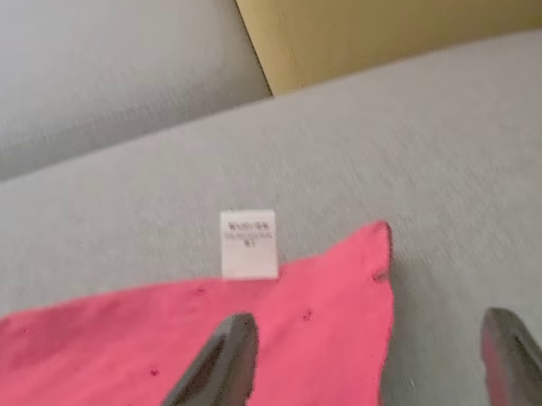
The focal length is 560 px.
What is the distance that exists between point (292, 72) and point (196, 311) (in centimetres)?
37.8

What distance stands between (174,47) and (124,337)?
486mm

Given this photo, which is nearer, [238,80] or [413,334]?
[413,334]

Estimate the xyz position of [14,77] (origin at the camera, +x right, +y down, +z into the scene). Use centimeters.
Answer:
(-27.8, -13.4, 68.8)

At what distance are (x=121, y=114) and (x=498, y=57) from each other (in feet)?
1.236

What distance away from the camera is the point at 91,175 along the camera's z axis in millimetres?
422

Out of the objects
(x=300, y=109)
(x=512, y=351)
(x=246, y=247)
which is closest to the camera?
(x=512, y=351)

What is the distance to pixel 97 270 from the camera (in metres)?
0.316

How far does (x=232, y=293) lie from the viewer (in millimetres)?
262

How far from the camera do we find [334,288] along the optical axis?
240mm

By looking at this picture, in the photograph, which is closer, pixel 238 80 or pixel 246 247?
pixel 246 247

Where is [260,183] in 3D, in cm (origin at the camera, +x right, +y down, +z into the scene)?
(-0.6, -1.1, 34.8)

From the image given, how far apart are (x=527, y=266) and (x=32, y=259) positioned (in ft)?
0.895

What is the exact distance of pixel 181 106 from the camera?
24.57 inches

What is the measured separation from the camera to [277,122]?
41.7 centimetres

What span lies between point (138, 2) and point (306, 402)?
0.724 metres

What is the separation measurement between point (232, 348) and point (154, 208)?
26.7 cm

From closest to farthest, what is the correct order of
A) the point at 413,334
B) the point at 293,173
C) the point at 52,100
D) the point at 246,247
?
1. the point at 413,334
2. the point at 246,247
3. the point at 293,173
4. the point at 52,100

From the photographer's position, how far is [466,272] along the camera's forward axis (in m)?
0.246

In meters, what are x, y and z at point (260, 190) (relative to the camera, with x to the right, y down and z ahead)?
(-0.006, -0.007, 0.341)

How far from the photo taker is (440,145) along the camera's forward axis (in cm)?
33.3

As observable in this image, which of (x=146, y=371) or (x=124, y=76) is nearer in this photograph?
(x=146, y=371)

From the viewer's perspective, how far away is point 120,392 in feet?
0.784
